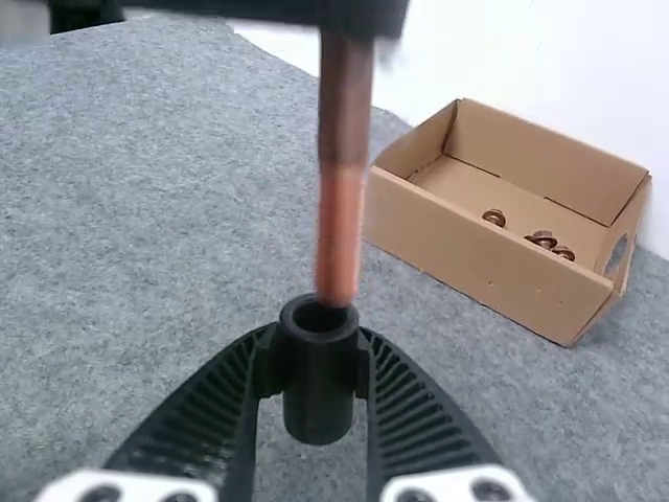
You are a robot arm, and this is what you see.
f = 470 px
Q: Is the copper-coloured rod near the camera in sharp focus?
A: No, the copper-coloured rod looks blurry.
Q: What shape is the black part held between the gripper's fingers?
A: It is a cylinder with a round opening at the top.
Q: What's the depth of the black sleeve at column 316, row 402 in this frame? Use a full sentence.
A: Seen from the camera, the black sleeve at column 316, row 402 lies at a depth of 0.123 meters.
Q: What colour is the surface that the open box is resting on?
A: Speckled grey
